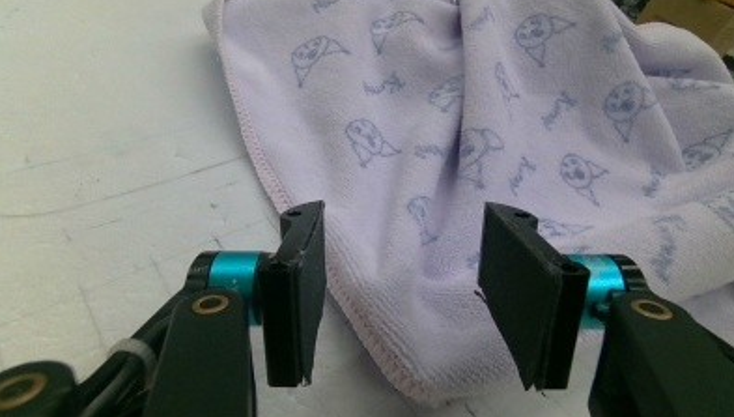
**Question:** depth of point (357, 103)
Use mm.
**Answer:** Close to 180 mm.

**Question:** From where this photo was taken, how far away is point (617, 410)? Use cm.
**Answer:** Its depth is about 6.6 cm.

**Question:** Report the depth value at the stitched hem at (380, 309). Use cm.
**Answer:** Its depth is about 10.0 cm.

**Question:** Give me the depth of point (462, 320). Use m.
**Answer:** Maybe 0.107 m.

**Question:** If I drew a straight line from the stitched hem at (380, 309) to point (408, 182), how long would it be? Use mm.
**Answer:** The distance is about 69 mm.

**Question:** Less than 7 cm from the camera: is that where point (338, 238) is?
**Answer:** No

